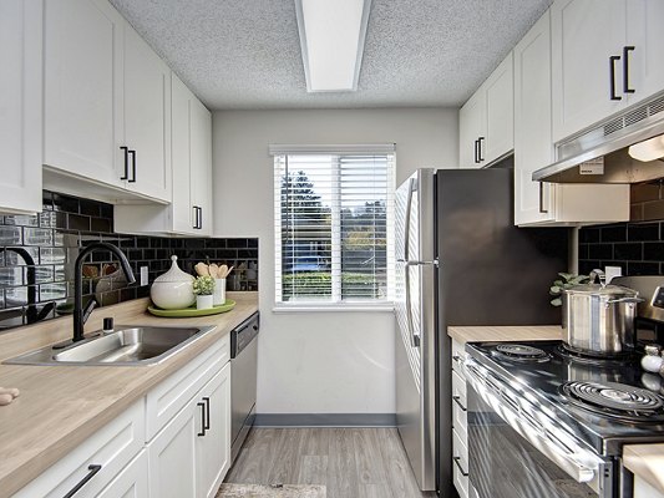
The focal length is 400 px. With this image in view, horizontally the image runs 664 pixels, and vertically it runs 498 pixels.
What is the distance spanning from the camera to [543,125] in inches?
69.5

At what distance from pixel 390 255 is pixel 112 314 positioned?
1.86m

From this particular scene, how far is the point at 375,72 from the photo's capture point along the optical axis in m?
2.35

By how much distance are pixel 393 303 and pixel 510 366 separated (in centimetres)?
156

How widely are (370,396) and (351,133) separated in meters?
1.97

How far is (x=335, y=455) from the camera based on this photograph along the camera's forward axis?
254 centimetres

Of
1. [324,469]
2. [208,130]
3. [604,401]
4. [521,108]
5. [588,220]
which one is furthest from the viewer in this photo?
[208,130]

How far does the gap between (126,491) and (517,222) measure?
1919mm

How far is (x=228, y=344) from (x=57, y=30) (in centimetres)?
156

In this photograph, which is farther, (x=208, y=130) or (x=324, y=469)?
(x=208, y=130)

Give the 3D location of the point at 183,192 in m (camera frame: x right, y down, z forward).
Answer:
(-0.91, -0.35, 2.43)

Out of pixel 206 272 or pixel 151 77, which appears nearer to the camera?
pixel 151 77

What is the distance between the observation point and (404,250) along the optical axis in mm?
2348

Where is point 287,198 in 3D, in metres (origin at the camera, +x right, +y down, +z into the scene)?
(-0.34, -0.39, 3.04)

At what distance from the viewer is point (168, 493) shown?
1.41 m

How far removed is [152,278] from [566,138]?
2.50 meters

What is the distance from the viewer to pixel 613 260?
1.83 m

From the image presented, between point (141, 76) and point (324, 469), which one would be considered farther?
point (324, 469)

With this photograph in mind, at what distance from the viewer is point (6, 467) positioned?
28.0 inches

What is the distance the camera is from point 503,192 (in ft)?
6.73

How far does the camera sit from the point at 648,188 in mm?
1606

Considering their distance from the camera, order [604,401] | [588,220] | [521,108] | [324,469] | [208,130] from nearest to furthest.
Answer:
[604,401] < [588,220] < [521,108] < [324,469] < [208,130]

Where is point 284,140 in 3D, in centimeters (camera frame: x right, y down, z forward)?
(-36, -82, 300)
